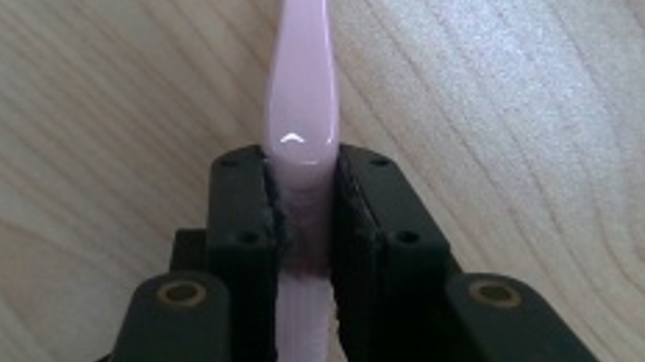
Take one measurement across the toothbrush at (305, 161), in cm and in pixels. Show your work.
Actual span ≈ 1.0 cm
Opposite edges: (267, 161), (334, 162)
Span in the image = √((334 - 267)² + (162 - 161)²) = 67 px
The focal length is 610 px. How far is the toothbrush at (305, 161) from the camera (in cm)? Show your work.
Depth = focal length · actual span / span in the image = 610 · 1.0 / 67 = 9.1 cm
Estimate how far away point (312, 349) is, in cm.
10.1
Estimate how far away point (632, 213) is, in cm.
11.9
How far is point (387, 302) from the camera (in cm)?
7.5
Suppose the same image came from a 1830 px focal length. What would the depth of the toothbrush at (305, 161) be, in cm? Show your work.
Depth = focal length · actual span / span in the image = 1830 · 1.0 / 67 = 27.3 cm
